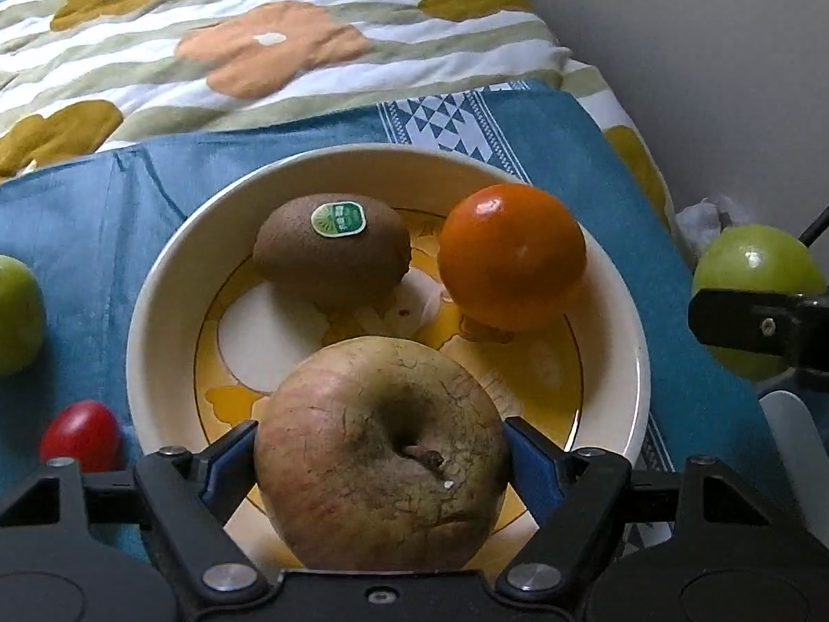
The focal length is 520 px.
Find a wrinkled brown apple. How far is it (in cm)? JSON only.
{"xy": [363, 421], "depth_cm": 11.8}
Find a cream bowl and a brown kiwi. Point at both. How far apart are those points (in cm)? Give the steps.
Cream bowl: pixel (156, 316), depth ~ 18.4 cm
Brown kiwi: pixel (332, 248), depth ~ 19.4 cm
Gap across the image ~ 7.2 cm
Depth gap = 19.4 - 18.4 = 1.0 cm
Distance = sqrt(gap across the image**2 + depth gap**2) = sqrt(7.2**2 + 1.0**2) = 7.3 cm
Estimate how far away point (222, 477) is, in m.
0.110
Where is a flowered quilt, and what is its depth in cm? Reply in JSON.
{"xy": [266, 40], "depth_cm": 68.4}
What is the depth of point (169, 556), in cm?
6.8
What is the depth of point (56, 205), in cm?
25.1
